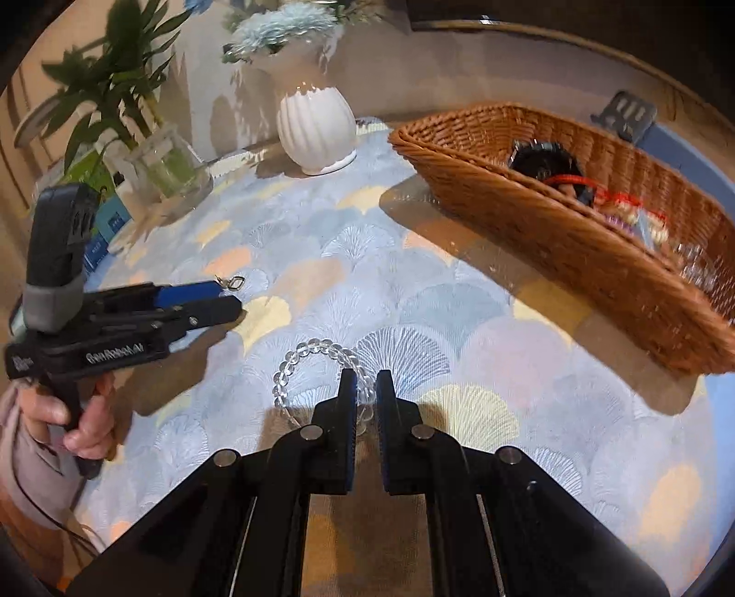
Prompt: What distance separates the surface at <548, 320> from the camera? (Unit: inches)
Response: 5.3 inches

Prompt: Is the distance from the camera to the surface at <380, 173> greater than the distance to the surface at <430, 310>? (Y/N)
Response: Y

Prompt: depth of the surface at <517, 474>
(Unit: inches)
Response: 2.2 inches

